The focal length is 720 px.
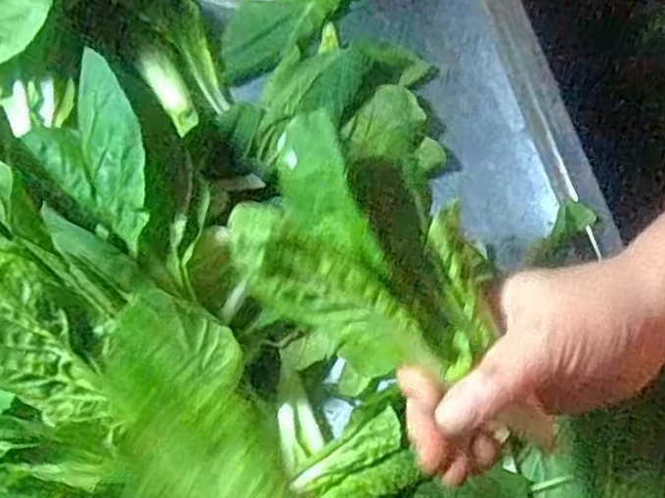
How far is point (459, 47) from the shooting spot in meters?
0.552

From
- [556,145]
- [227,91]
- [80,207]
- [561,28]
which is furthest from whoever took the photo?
[561,28]

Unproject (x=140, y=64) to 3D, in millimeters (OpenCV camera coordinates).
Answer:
(-139, -134, 533)

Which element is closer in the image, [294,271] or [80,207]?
[294,271]

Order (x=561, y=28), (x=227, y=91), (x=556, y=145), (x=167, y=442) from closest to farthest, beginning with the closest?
(x=167, y=442) < (x=556, y=145) < (x=227, y=91) < (x=561, y=28)

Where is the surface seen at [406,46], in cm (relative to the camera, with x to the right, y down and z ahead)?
(5.7, -15.7, 55.7)

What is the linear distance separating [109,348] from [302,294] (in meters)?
0.147

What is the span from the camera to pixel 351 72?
53.0cm

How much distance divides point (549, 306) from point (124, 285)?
0.217 m

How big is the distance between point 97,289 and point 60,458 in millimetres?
95

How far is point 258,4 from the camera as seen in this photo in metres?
0.579

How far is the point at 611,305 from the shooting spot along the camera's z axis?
298 mm

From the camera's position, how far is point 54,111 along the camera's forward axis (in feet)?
1.580

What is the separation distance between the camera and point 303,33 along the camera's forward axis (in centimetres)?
56.4

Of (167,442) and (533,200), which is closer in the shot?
(167,442)

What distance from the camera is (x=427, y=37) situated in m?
0.563

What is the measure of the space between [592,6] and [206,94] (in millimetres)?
484

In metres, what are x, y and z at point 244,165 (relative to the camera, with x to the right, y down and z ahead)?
(-0.060, -0.058, 0.502)

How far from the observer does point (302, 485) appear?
0.429 metres

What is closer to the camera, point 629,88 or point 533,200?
point 533,200

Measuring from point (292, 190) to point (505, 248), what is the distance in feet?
0.838

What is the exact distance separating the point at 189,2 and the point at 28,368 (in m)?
0.320

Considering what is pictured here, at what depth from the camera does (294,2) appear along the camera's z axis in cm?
57.0
